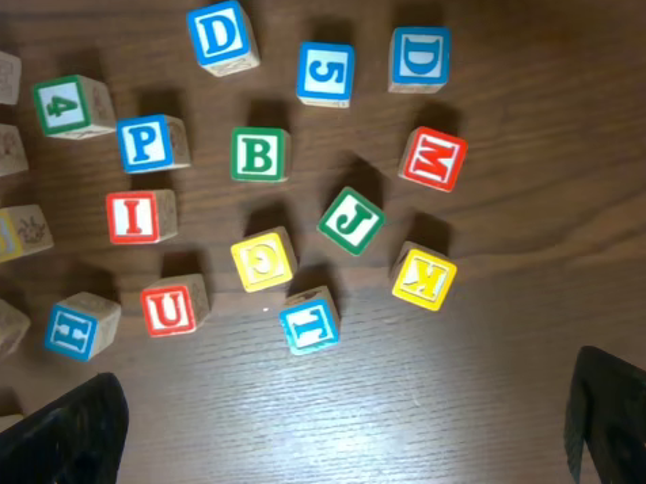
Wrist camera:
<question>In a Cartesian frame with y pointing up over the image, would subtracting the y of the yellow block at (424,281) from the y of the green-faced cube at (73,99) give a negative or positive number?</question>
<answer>positive</answer>
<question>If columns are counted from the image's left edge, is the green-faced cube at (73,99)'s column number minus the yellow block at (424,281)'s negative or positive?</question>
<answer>negative</answer>
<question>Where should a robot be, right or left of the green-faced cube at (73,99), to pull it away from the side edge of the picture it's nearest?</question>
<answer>right</answer>
